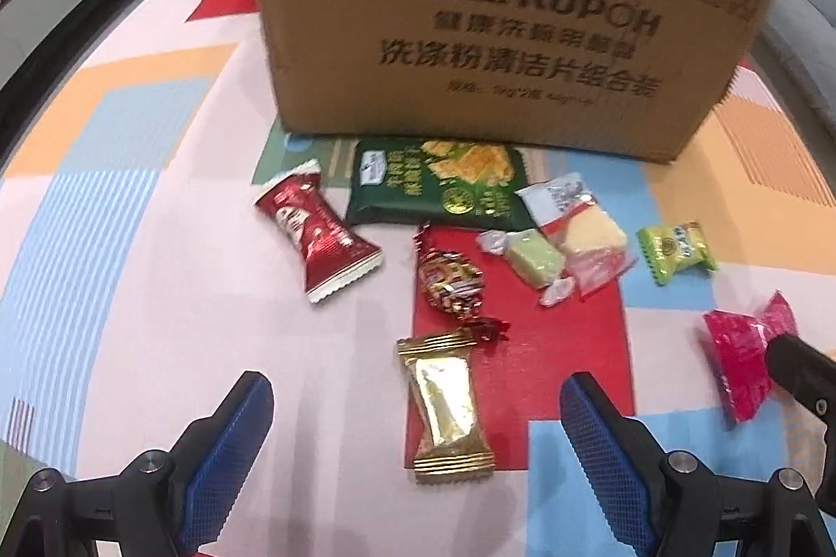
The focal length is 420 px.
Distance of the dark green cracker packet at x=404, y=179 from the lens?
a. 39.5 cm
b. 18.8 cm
b. 18.8 cm
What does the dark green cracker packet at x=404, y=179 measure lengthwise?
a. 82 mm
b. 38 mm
a. 82 mm
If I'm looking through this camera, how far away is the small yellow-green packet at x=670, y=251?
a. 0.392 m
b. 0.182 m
b. 0.182 m
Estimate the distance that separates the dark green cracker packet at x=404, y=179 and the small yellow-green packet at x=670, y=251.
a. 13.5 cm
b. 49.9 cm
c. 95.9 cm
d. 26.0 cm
a. 13.5 cm
